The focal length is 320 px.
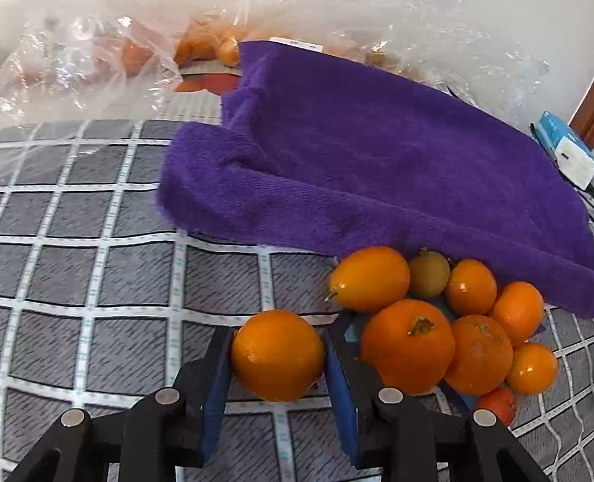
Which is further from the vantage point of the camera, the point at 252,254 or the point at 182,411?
the point at 252,254

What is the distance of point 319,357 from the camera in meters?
0.104

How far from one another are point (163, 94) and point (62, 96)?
93 millimetres

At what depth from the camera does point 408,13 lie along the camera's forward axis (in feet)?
1.017

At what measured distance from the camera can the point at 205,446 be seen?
6.3cm

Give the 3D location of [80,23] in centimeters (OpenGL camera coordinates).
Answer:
(-18.8, 19.8, -18.6)

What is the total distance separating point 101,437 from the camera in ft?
0.188

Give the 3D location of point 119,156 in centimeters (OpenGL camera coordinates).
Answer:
(-11.1, 5.5, -17.6)

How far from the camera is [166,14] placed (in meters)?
0.242

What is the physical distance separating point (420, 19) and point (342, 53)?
13.4 cm

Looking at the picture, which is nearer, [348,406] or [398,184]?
[348,406]

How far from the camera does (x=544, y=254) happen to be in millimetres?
165

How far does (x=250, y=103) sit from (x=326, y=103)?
10.3 centimetres

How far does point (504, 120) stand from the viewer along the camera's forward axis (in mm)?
376

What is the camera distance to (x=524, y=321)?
13.7 cm

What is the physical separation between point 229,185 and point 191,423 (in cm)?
10.0

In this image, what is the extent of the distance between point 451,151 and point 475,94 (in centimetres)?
12.4

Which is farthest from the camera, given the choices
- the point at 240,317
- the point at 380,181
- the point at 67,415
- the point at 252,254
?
the point at 380,181

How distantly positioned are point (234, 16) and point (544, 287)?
37.8 centimetres

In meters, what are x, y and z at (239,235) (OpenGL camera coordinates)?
(-0.029, 0.003, -0.159)

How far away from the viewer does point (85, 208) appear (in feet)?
0.496

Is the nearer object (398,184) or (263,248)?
(263,248)

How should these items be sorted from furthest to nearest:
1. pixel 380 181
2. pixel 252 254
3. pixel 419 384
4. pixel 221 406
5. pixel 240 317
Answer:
pixel 380 181 → pixel 252 254 → pixel 240 317 → pixel 419 384 → pixel 221 406
